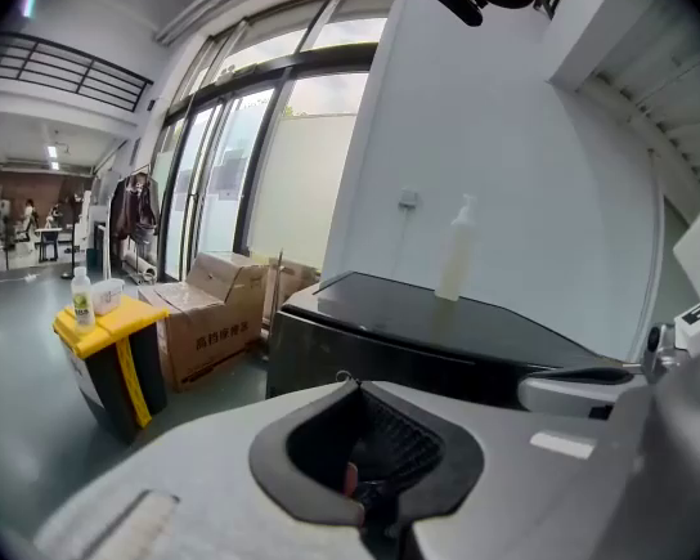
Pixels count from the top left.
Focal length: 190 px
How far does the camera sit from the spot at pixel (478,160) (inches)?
Approx. 31 inches.

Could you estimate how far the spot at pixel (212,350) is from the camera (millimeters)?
Approx. 993 millimeters.

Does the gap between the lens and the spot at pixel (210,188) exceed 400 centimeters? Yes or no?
No.

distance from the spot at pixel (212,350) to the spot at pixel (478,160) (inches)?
Approx. 71 inches.

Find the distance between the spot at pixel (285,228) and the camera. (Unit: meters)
Approx. 1.51 meters.

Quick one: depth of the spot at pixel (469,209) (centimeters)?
Approx. 47 centimeters.

